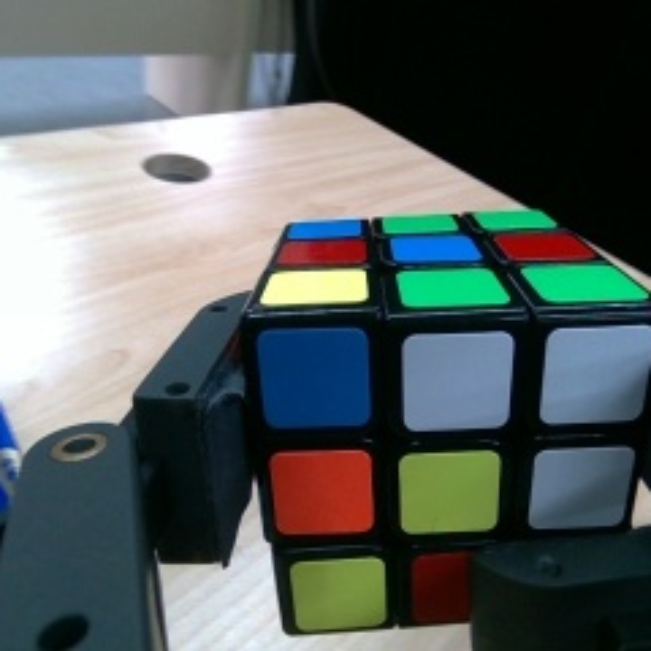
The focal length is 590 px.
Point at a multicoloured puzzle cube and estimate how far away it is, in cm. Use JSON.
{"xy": [454, 340], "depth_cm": 7.7}
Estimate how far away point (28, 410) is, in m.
0.248
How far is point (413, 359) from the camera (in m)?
0.078
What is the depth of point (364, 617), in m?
0.091
